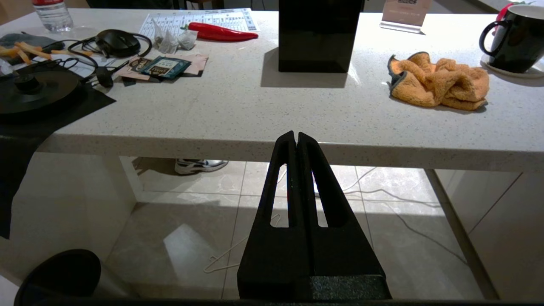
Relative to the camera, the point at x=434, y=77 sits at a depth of 43.8 cm.
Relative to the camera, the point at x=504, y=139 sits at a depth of 38.4 cm.
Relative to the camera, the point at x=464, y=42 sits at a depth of 65.1 cm.
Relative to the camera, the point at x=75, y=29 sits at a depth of 73.4 cm.
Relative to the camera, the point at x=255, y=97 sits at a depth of 46.8 cm.
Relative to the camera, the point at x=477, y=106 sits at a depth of 42.7 cm.
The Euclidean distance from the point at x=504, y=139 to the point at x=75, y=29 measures 97.5 cm.
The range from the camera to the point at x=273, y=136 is 38.6 cm.
